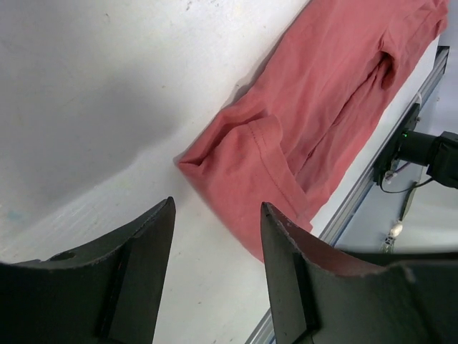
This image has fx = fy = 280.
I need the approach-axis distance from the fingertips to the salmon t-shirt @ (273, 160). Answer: Still 75 mm.
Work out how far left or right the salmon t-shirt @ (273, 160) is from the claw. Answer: Approximately 42 mm to the right.
